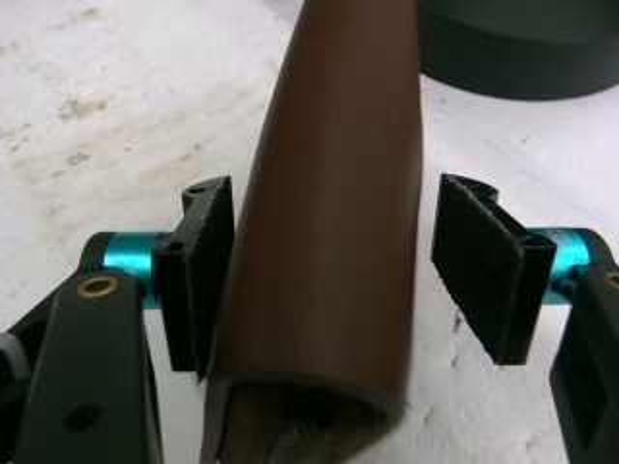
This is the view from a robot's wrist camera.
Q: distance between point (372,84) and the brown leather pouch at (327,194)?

about 32 mm

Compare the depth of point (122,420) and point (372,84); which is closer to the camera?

point (122,420)

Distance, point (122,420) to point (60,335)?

about 20 mm

